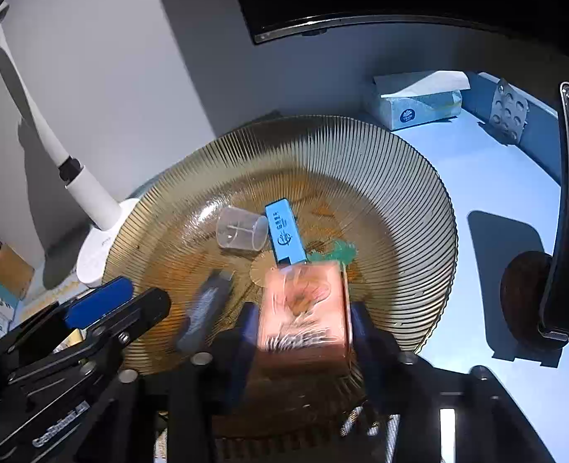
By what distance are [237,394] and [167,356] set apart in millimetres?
126

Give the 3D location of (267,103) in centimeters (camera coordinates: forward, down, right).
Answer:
(34.2, -18.7, -2.6)

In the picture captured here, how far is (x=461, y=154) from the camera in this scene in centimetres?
25.4

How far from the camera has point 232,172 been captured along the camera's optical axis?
272 millimetres

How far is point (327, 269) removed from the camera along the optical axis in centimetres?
11.8

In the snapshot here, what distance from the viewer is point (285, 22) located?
18.6cm

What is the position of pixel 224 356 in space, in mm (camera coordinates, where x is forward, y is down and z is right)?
(79, 42, -21)

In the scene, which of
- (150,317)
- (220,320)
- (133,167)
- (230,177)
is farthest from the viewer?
(133,167)

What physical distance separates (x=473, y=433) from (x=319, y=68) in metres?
0.400

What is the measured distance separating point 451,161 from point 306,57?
0.778 ft

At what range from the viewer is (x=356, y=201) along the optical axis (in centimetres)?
24.0

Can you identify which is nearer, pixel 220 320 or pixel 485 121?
pixel 220 320

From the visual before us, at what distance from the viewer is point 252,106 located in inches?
13.45

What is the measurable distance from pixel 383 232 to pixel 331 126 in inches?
4.37

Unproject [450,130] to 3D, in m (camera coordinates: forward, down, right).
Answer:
(0.289, -0.148, 0.233)

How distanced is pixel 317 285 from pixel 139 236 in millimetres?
189

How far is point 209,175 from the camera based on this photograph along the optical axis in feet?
0.870

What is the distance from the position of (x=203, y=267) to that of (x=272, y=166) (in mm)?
129

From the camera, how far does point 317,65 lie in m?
0.311

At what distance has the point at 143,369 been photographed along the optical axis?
14.4 centimetres

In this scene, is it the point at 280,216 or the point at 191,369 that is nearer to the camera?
the point at 191,369

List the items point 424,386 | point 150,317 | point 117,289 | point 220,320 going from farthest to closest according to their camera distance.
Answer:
1. point 220,320
2. point 117,289
3. point 150,317
4. point 424,386

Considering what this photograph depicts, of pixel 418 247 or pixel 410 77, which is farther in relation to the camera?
pixel 410 77
